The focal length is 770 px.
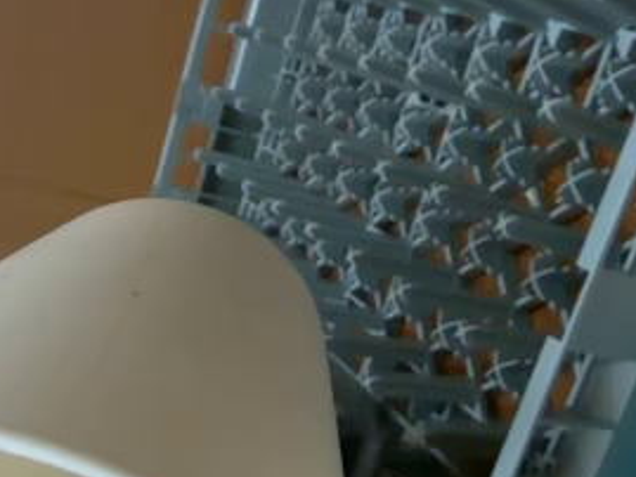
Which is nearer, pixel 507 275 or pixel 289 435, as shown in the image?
pixel 289 435

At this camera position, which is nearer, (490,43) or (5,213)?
(490,43)

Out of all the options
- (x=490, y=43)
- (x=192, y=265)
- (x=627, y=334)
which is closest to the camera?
(x=192, y=265)

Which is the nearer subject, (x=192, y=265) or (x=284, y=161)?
(x=192, y=265)

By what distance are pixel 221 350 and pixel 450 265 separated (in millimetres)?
386

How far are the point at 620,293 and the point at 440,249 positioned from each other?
207 millimetres

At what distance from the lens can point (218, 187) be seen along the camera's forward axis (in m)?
0.70

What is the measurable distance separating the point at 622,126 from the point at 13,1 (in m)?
0.62

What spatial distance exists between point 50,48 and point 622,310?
0.66 meters

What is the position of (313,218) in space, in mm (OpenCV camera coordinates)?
(-3, -14, 558)

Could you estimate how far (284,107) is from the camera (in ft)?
2.22

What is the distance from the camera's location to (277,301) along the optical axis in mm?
123

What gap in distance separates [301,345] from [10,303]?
0.140ft

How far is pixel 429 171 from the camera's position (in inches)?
19.39

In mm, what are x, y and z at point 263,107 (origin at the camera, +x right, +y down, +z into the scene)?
(-46, -113, 684)

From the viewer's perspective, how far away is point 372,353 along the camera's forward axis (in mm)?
503

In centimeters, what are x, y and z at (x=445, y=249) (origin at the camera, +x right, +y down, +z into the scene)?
(8.0, 0.7, 47.7)

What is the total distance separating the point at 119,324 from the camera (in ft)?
0.30

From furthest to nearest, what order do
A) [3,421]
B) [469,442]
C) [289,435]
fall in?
[469,442] → [289,435] → [3,421]

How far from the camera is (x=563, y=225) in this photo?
0.41 m

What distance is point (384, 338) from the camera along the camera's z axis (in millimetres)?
503

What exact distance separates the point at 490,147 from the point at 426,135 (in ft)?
0.18

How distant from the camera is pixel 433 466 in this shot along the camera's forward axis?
409 millimetres
